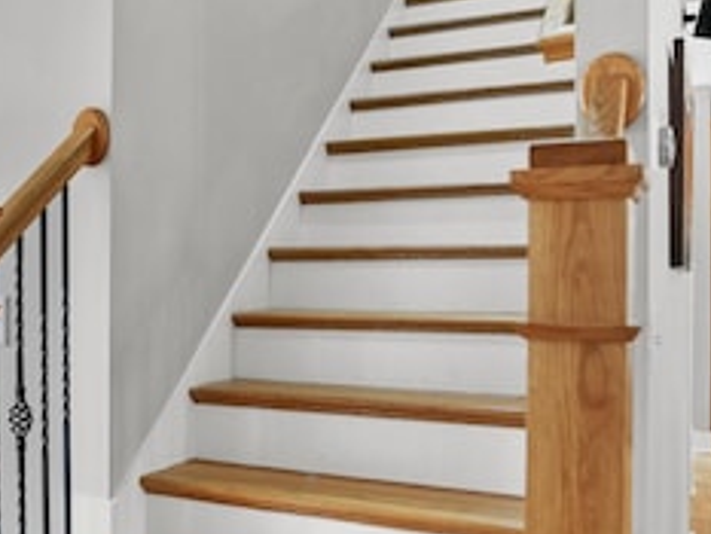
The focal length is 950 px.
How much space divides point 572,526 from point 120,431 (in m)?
1.18

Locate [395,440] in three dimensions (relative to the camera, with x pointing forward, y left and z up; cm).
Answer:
(237, -8, -43)

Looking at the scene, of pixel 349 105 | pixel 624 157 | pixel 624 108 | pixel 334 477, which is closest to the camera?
pixel 624 157

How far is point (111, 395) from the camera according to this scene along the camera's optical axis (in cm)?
215

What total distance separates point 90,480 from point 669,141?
1.68 metres

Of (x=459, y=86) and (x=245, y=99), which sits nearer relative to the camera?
(x=245, y=99)

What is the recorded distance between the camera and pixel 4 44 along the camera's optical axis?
7.36ft

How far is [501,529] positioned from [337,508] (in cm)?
36

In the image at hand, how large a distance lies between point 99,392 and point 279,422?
52 centimetres

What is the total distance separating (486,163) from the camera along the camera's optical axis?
3.26 meters

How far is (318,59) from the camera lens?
3.40 meters

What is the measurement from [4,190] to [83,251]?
0.31 metres

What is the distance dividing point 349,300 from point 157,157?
88 cm

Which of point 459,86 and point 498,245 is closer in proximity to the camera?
point 498,245

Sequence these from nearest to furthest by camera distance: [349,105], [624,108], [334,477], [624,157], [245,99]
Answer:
[624,157] < [624,108] < [334,477] < [245,99] < [349,105]

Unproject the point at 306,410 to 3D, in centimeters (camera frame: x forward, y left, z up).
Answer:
(243, 13, -37)

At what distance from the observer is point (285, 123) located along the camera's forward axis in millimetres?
3124

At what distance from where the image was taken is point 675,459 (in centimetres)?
292

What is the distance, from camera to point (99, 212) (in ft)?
6.96

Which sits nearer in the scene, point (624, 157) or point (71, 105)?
point (624, 157)

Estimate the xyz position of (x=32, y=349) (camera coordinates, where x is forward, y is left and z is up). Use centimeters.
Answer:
(223, 79, -20)

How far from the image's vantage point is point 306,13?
10.8ft

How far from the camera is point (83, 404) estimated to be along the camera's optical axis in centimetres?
216
